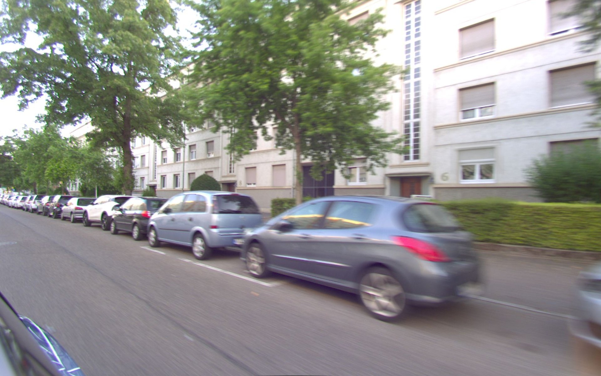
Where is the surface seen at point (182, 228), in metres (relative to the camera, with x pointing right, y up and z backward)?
(-2.80, -0.99, -7.73)

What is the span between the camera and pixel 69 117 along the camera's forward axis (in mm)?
20175

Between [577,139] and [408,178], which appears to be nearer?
[577,139]

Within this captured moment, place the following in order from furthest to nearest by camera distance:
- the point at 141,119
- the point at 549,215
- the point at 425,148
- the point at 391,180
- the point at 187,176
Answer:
the point at 187,176
the point at 141,119
the point at 391,180
the point at 425,148
the point at 549,215

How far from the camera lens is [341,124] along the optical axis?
11.2 m

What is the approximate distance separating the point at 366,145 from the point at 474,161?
6.41m

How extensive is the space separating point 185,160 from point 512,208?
32970 mm

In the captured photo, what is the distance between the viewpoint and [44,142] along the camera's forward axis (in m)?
38.4

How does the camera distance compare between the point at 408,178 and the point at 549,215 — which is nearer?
the point at 549,215

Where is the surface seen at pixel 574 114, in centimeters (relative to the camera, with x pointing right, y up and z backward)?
(1130, 287, -1267)

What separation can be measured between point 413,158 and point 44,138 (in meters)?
43.0

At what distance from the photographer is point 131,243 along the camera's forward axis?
10.2 meters

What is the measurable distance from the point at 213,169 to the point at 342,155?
2143 centimetres

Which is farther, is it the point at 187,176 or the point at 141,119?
the point at 187,176

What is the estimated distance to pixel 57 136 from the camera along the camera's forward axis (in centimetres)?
4026

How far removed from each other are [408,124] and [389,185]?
3.65m

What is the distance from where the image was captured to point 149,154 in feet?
140

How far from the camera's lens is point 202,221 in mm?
7134

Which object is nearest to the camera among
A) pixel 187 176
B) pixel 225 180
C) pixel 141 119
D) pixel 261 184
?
pixel 141 119

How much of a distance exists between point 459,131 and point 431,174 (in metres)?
2.42

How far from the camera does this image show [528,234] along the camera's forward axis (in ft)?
25.7

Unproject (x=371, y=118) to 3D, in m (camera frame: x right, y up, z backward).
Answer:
(2.37, 2.07, -9.77)

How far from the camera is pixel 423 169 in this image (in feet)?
55.5
